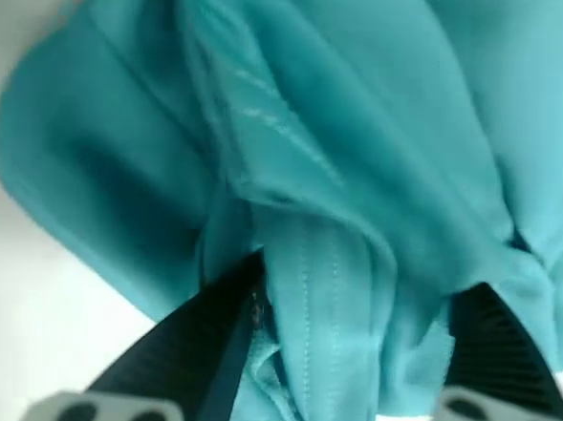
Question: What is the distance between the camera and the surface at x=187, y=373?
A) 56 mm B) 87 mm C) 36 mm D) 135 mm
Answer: B

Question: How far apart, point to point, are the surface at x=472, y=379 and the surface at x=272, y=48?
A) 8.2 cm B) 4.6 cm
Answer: A

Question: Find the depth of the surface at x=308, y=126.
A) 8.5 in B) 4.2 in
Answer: B

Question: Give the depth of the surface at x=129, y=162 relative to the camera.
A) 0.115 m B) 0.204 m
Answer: A

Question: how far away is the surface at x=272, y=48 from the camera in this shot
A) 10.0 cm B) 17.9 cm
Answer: A

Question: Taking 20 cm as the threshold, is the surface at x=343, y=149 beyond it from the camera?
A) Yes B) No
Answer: B

